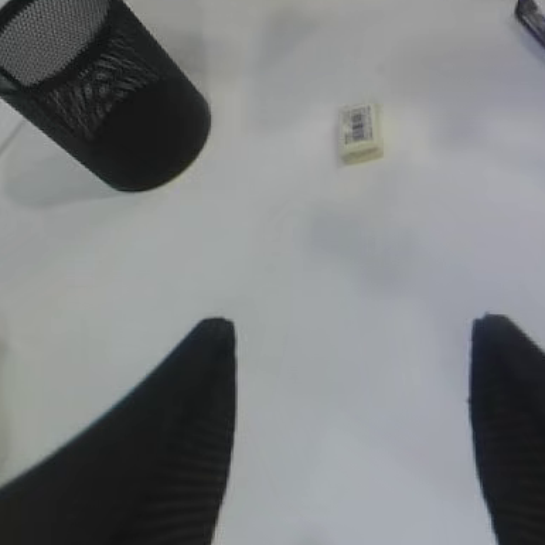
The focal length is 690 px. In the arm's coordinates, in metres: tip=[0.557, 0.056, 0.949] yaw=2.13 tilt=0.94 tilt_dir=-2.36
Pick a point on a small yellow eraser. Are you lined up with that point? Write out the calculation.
Small yellow eraser: pixel (361, 121)
Spot straight below the gripper: (484, 499)
Offset right in the image ≈ -0.045 m
Offset up in the image ≈ 0.186 m
Image right, in the arm's axes = (cos(yaw), sin(yaw)) = (cos(2.13), sin(2.13)) = (-0.531, 0.848)
Image up, in the arm's axes = (-sin(yaw), cos(yaw)) = (-0.848, -0.531)
Move = offset right * image right + offset up * image up = -0.045 * (-0.531, 0.848) + 0.186 * (-0.848, -0.531) = (-0.134, -0.137) m
New position = tip + move = (0.557, 0.056) + (-0.134, -0.137) = (0.423, -0.081) m
Length of the move = sqrt((-0.134)^2 + (-0.137)^2) = 0.192 m
Lined up (within 0.02 m)? 0.192 >= 0.02, so no
